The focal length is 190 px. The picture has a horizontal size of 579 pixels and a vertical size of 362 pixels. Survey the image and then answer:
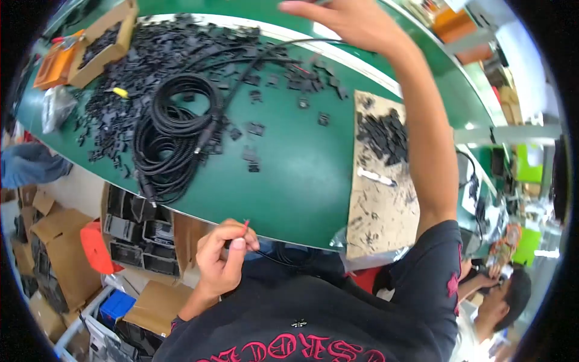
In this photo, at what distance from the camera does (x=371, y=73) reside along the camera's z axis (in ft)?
1.19

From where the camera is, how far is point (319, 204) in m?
0.36

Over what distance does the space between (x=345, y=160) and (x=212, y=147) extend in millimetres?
259

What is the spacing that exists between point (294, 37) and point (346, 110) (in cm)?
20.5

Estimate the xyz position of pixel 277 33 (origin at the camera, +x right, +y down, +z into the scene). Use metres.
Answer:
(-0.016, -0.322, 0.311)

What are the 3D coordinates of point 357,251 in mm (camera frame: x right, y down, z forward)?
(164, 160, 378)

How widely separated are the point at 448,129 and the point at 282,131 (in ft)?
0.91

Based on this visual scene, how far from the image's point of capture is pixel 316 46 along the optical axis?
13.05 inches

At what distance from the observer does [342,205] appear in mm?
371

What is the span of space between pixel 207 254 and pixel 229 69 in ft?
1.05

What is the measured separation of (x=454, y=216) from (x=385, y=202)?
199mm

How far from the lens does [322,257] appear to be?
0.44 m

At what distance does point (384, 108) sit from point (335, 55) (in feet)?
0.54

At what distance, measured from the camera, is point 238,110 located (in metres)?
0.32

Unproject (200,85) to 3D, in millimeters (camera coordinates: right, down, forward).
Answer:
(-161, -183, 294)

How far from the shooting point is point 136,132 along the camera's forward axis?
0.805 ft

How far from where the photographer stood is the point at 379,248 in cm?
39.3

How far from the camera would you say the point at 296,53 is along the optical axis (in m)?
0.31
